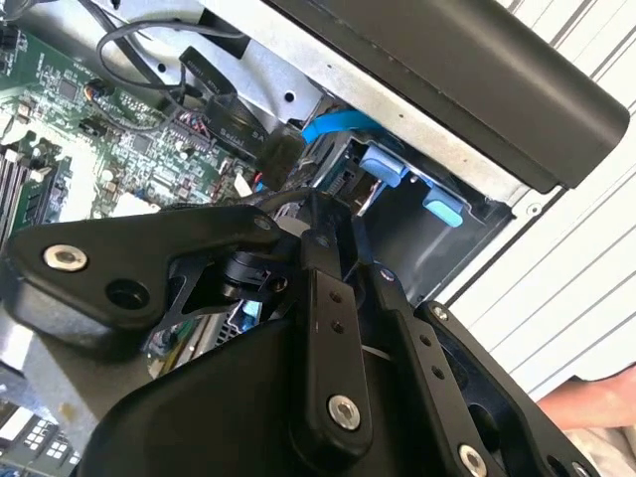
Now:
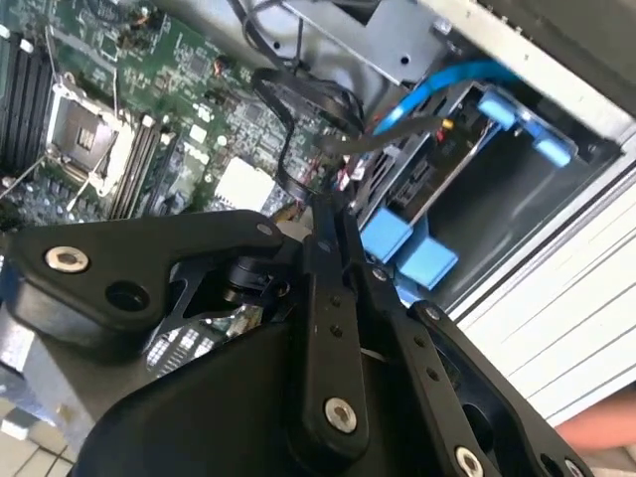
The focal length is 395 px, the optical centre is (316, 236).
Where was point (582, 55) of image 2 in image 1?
[462, 115]
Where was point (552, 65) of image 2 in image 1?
[430, 125]
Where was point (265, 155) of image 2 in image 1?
[161, 189]
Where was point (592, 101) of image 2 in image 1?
[478, 164]
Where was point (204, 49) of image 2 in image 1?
[73, 71]
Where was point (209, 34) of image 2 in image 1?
[77, 54]
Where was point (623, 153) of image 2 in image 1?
[514, 216]
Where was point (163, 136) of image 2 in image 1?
[33, 173]
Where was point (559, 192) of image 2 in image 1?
[458, 247]
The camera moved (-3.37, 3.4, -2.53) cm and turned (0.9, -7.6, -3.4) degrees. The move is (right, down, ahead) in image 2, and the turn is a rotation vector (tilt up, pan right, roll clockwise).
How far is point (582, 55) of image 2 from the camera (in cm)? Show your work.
Same point in image 1: (462, 115)
Lens distortion: small
With the camera's turn undone = (462, 115) rotated by (-0.9, 7.6, 3.4) degrees = (531, 125)
Disparity in y = 125 − 55 = 70 px
Pixels from centre = 125 − 236 = -111 px
Depth = (focal length × move down − pixels from centre × move ahead) / disparity = (395 × 3.4 − (-111) × (-2.53)) / 70 = (1343 − 280.83) / 70 = 1062.17 / 70 = 15.2 cm
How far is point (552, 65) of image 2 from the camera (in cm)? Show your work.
Same point in image 1: (430, 125)
Lens distortion: small
With the camera's turn undone = (430, 125) rotated by (-0.9, 7.6, 3.4) degrees = (495, 135)
Disparity in y = 135 − 65 = 70 px
Pixels from centre = 135 − 236 = -101 px
Depth = (focal length × move down − pixels from centre × move ahead) / disparity = (395 × 3.4 − (-101) × (-2.53)) / 70 = (1343 − 255.53) / 70 = 1087.47 / 70 = 15.5 cm
